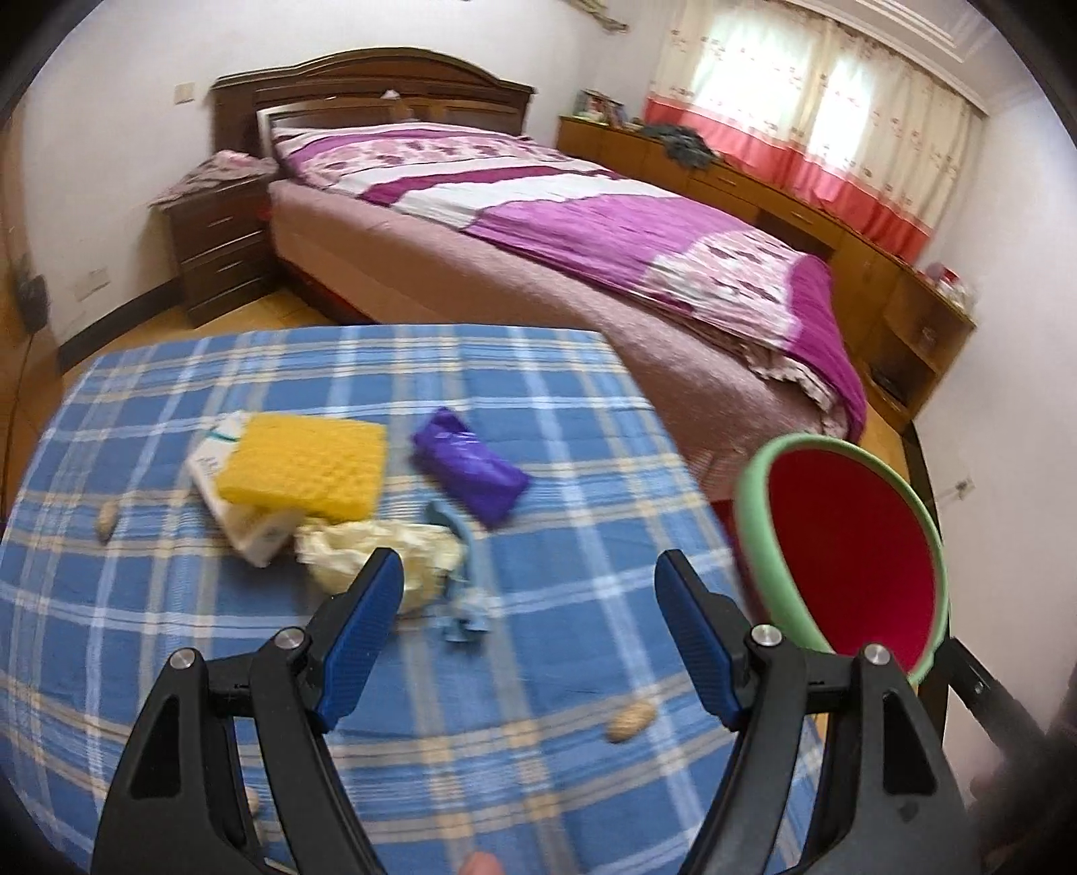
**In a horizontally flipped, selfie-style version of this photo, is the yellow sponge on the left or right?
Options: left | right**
right

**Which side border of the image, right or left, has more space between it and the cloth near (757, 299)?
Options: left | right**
left

